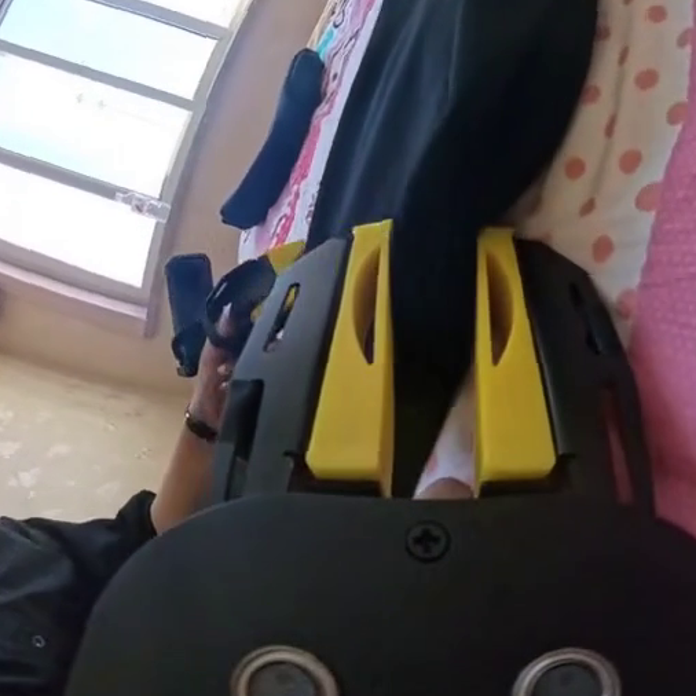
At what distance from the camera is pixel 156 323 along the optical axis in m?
1.562

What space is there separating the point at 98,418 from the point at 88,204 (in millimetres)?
880

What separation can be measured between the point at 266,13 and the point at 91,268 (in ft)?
4.337

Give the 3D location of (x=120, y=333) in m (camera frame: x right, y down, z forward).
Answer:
(-0.967, -0.011, 1.532)

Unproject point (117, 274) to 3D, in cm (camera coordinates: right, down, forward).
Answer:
(-104.4, -26.4, 158.3)

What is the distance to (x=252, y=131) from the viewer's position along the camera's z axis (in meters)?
1.346

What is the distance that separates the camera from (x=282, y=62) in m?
1.250

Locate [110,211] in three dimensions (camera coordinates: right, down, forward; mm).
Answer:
(-1063, -516, 1474)

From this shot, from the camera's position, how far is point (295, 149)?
1.924ft

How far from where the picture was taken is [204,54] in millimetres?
1322

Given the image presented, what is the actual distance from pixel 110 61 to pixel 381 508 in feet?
6.544

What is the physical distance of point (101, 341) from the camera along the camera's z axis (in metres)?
1.521

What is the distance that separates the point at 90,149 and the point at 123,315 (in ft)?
2.380

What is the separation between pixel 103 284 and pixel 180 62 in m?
1.017

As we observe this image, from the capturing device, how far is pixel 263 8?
1131mm

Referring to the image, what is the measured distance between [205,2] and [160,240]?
1096 mm

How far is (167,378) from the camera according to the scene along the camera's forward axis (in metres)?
1.653

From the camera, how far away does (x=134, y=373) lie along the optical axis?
160.3cm
